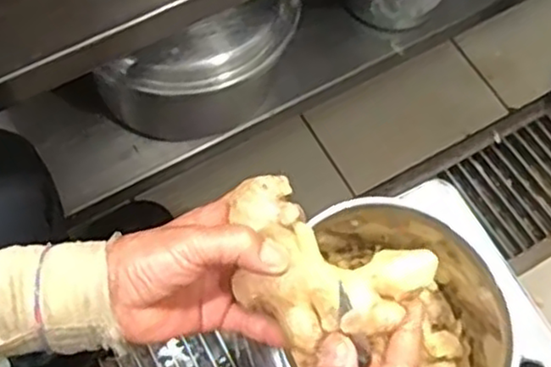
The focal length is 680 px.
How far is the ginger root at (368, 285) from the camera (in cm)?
44.9
